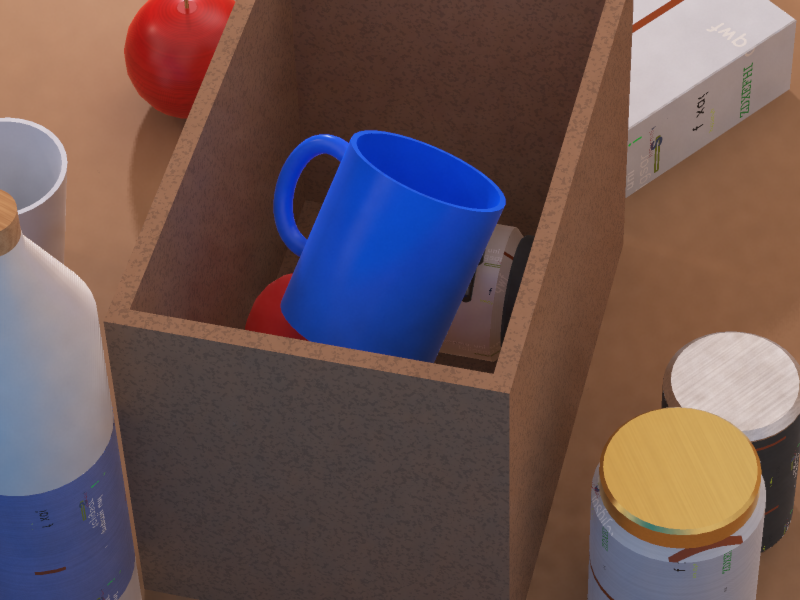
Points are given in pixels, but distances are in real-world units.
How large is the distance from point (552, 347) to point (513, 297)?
4.81 inches

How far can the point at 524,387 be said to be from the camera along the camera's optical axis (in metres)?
1.48

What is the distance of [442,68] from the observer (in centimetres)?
170.3

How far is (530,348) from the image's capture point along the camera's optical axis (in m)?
1.48

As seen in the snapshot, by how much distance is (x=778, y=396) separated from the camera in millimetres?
1570

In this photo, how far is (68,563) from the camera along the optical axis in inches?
60.34

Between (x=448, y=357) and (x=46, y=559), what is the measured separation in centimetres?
30.7

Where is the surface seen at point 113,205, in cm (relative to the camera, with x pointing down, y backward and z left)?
(-5.6, -182.1, 17.0)

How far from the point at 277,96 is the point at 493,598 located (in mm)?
321

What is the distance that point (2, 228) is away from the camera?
1388 millimetres

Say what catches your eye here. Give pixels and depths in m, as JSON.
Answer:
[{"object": "mug", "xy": [385, 243], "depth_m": 1.503}]

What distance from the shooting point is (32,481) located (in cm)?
147.7

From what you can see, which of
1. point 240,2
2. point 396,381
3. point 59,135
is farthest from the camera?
point 59,135

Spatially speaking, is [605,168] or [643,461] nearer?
[643,461]

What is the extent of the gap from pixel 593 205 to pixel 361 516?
0.714ft

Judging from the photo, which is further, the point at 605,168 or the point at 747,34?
the point at 747,34

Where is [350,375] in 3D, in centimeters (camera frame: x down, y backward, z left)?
(3.6, -145.4, 2.4)

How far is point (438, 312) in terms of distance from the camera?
5.009ft
